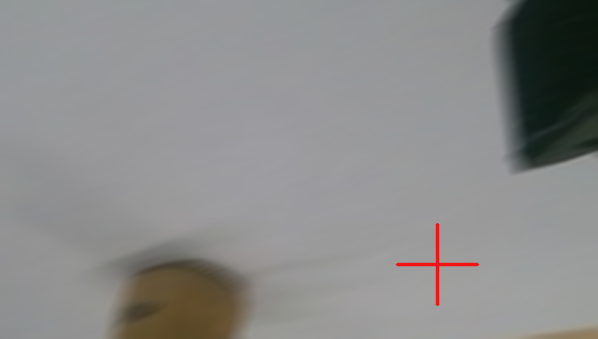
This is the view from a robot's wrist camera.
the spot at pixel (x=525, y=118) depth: 9 cm
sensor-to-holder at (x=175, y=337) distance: 37 cm
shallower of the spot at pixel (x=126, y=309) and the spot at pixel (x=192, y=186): The spot at pixel (x=192, y=186)
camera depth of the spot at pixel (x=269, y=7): 20 cm
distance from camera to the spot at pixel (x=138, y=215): 34 cm
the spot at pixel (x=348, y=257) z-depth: 36 cm
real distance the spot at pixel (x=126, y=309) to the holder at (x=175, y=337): 5 cm
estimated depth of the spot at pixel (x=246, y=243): 36 cm
